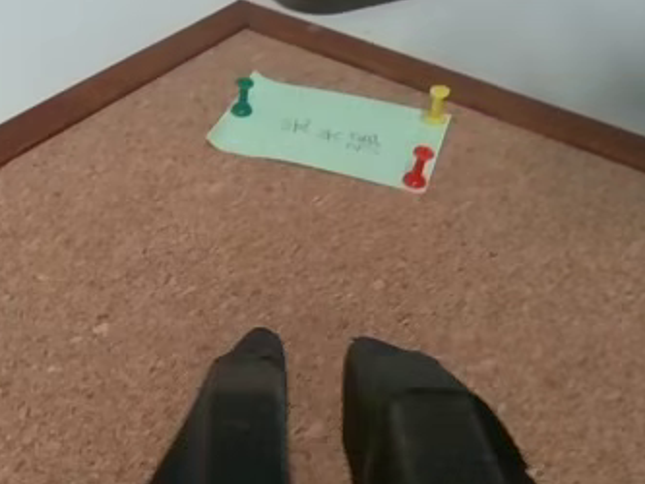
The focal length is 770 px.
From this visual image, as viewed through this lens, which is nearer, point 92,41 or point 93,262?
point 93,262

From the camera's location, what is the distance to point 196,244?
22.3 centimetres

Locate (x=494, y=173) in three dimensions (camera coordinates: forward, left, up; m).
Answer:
(0.261, -0.056, 0.022)

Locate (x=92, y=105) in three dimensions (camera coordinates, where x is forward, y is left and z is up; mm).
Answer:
(276, 84, 50)

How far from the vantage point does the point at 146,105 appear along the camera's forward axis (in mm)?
282

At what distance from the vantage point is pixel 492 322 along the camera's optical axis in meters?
0.208

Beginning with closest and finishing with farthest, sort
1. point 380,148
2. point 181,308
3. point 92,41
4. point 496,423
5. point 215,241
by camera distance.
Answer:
point 496,423
point 181,308
point 215,241
point 380,148
point 92,41

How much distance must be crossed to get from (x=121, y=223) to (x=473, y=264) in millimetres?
105

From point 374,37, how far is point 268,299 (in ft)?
0.612

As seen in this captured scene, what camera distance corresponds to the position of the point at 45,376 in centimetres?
18.1

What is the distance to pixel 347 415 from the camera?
3.64 inches

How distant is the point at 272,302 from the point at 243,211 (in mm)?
41

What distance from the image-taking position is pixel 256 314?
0.665 feet

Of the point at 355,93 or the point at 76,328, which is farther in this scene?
the point at 355,93

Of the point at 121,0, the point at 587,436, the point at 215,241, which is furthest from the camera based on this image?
the point at 121,0

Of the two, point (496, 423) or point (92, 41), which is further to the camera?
point (92, 41)

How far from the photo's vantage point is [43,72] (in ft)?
1.025

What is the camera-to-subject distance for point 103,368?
0.605ft

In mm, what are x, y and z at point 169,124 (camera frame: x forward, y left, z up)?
(273, 55, 42)

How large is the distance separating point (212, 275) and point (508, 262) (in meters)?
0.085

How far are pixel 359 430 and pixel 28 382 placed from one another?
123 millimetres

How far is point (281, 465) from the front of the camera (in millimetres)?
68
